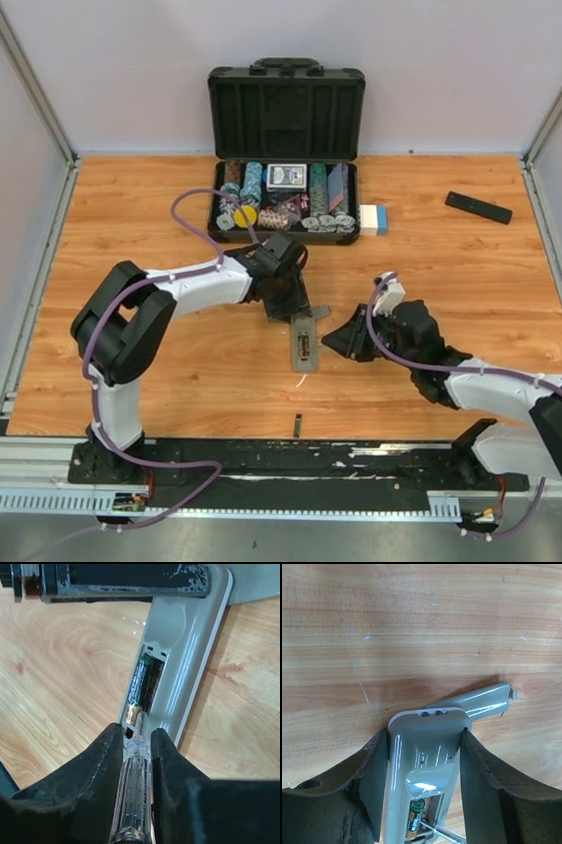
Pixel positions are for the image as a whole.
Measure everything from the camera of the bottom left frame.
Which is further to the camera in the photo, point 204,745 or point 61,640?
point 61,640

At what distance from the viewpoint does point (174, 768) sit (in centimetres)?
9.2

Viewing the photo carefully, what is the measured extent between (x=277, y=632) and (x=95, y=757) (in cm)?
11.7

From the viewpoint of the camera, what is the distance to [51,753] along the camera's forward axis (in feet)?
1.043

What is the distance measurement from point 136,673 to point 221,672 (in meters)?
0.051

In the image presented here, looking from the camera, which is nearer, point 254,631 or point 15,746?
point 254,631

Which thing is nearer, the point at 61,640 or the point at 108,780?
the point at 108,780

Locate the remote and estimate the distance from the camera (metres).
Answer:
(189, 625), 0.179 metres

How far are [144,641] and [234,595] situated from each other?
58 mm

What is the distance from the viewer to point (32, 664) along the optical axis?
352 millimetres

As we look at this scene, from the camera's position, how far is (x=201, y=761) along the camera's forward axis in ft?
0.641

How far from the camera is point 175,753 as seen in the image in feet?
0.352

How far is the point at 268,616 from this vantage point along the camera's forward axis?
6.63 inches

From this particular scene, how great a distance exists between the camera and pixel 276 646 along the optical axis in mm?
165

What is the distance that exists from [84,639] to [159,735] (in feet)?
0.594

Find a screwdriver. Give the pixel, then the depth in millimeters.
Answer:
(131, 810), 95 millimeters

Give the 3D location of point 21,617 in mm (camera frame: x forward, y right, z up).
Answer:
(377, -135, 99)

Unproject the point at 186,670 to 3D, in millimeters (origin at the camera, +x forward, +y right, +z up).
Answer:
(182, 26, 19)

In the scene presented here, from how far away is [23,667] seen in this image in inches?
14.45
